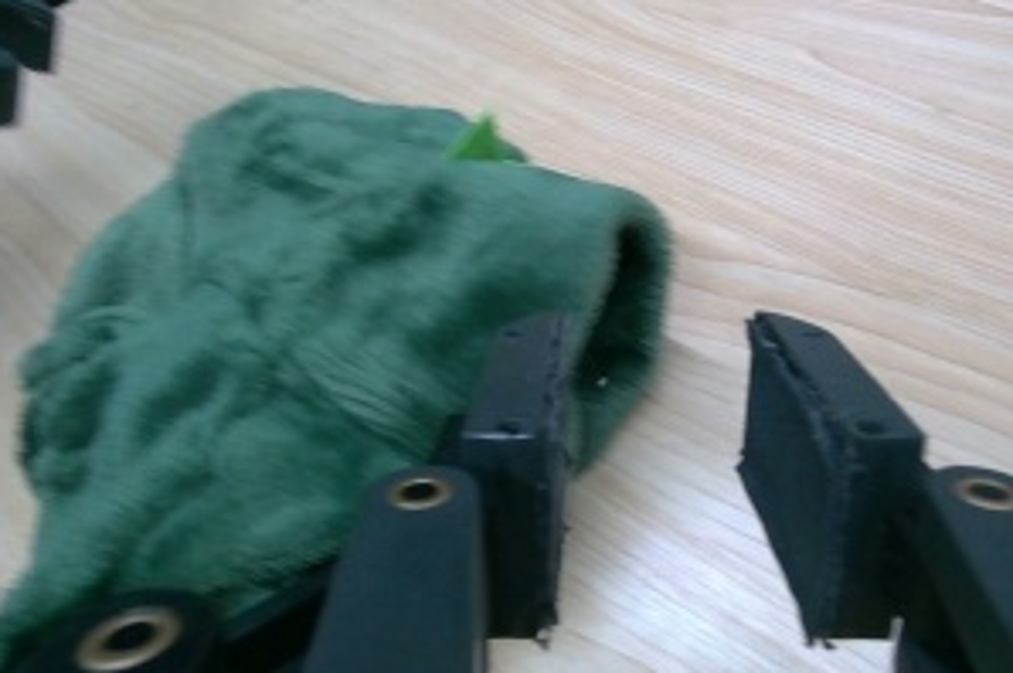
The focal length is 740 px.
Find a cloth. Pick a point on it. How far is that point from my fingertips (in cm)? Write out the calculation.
Where the fingertips would meet: at (652, 368), depth ~ 11.2 cm
Cloth: at (253, 368), depth ~ 15.1 cm
Ahead = object depth - fingertip depth = 15.1 - 11.2 = 3.9 cm
Right of the fingertips ~ -7.8 cm
Down from the fingertips ~ 0.2 cm
Total distance = sqrt(ahead**2 + right**2 + down**2) = sqrt(3.9**2 + (-7.8)**2 + 0.2**2) = 8.7 cm
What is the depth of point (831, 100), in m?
0.26
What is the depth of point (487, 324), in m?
0.15
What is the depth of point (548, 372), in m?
0.09
